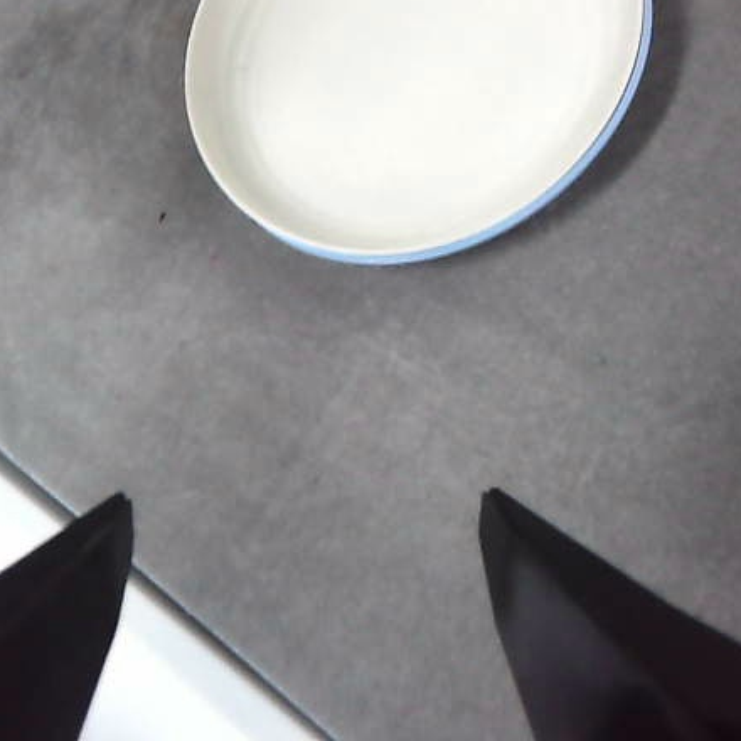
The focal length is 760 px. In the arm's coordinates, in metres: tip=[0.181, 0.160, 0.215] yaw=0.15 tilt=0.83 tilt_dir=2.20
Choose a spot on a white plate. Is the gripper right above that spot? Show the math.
White plate: pixel (399, 91)
Where the gripper would land: (535, 571)
Gap right in the picture ≈ -0.037 m
Gap up in the picture ≈ 0.214 m
Picture right, in the arm's axes = (cos(yaw), sin(yaw)) = (cos(0.15), sin(0.15)) = (0.989, 0.149)
Picture up, in the arm's axes = (-sin(yaw), cos(yaw)) = (-0.149, 0.989)
Move = gap right · picture right + gap up · picture up = -0.037 · (0.989, 0.149) + 0.214 · (-0.149, 0.989) = (-0.068, 0.206) m
Goal = tip + move = (0.181, 0.160) + (-0.068, 0.206) = (0.113, 0.366) m
Length of the move = √((-0.068)² + 0.206²) = 0.217 m
Lined up (within 0.02 m)? 0.217 ≥ 0.02, so no
